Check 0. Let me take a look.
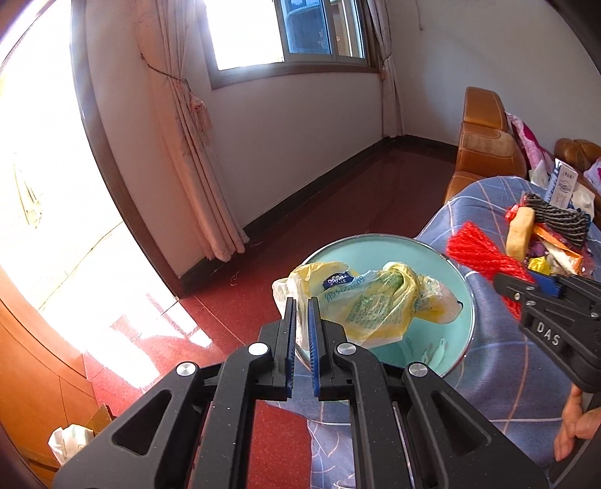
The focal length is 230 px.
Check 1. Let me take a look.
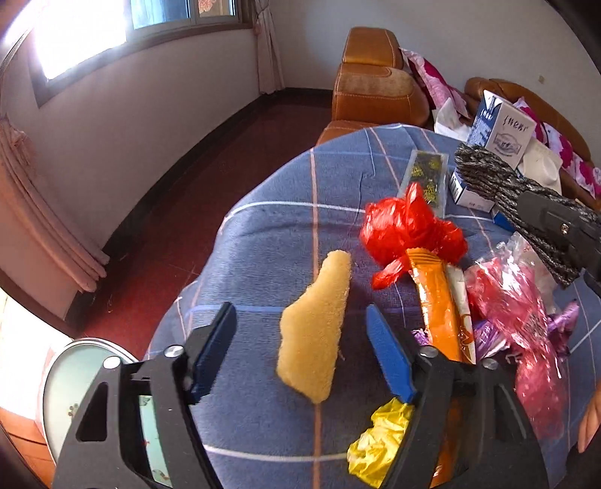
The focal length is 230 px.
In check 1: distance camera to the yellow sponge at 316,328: 4 in
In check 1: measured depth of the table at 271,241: 7 in
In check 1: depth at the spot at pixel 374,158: 10 in
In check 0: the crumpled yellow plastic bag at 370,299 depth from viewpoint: 5 in
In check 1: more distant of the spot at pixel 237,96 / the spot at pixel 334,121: the spot at pixel 237,96
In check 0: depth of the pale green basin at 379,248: 13 in
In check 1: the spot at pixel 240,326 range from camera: 5 in
